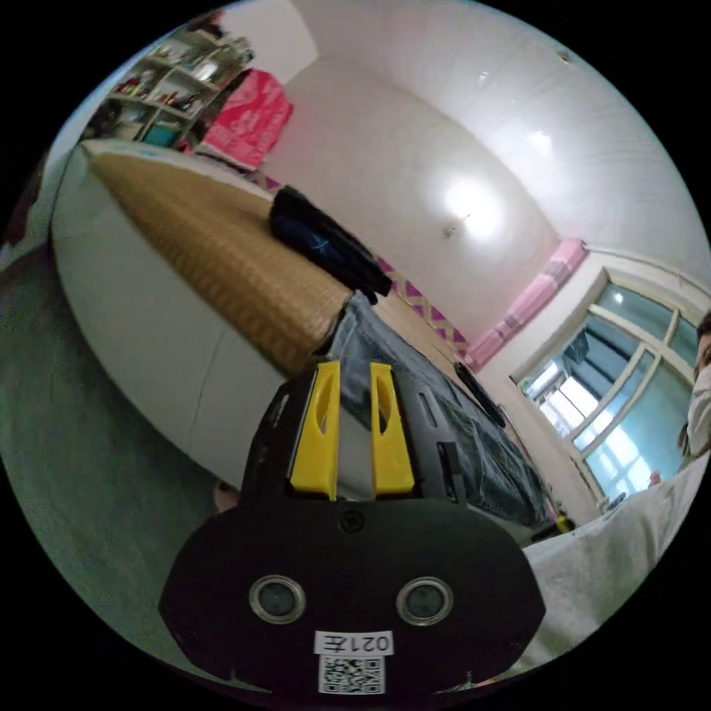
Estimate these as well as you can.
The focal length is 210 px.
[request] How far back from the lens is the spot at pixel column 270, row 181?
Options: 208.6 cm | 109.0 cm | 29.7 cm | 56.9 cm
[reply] 208.6 cm
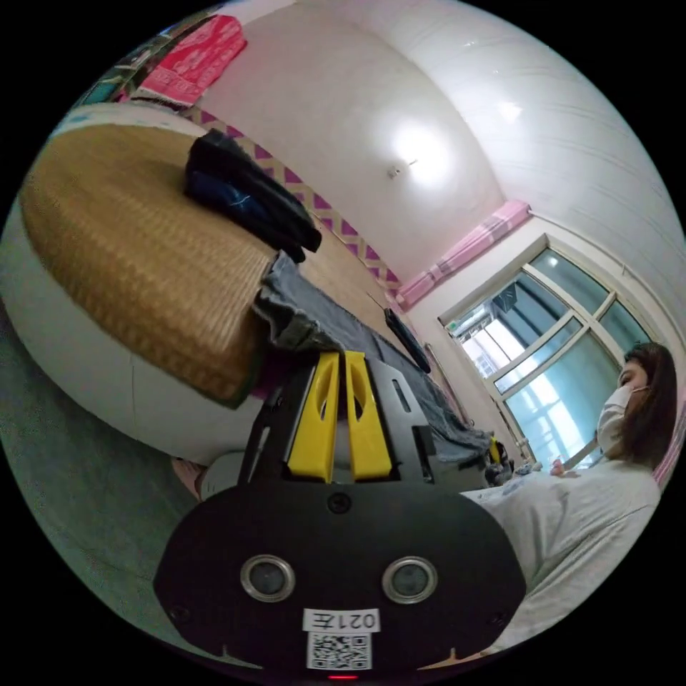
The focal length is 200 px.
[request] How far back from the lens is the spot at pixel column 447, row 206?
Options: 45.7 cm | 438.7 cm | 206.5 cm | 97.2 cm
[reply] 206.5 cm
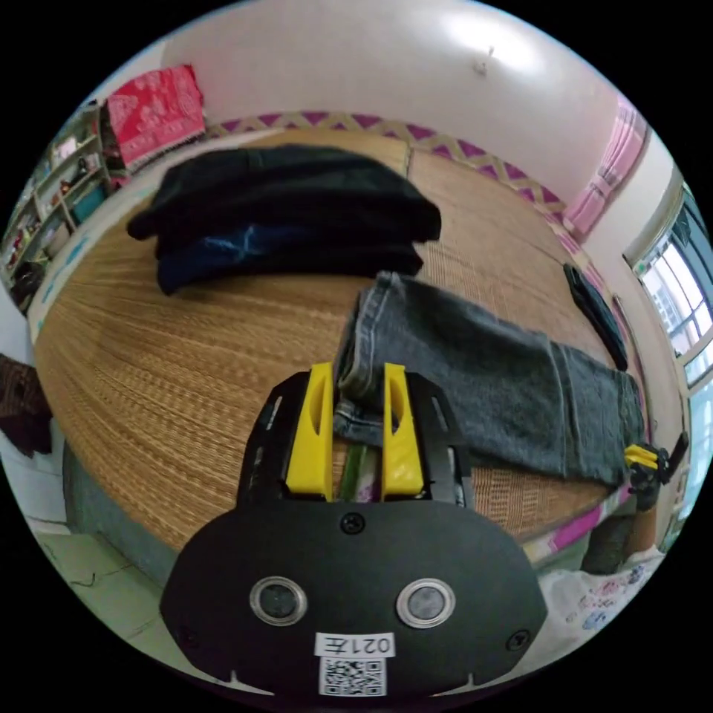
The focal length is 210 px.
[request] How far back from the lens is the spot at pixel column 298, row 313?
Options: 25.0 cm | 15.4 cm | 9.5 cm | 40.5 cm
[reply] 25.0 cm
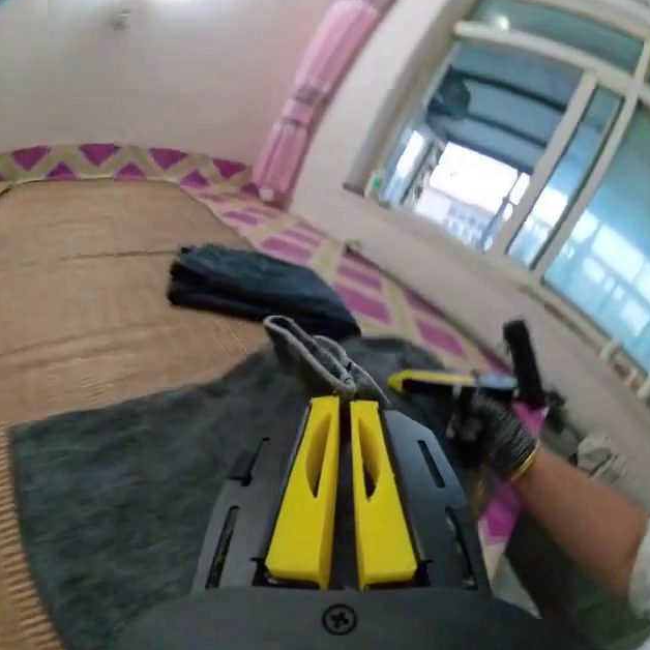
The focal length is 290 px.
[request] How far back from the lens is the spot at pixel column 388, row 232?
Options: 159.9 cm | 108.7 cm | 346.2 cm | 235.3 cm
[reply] 159.9 cm
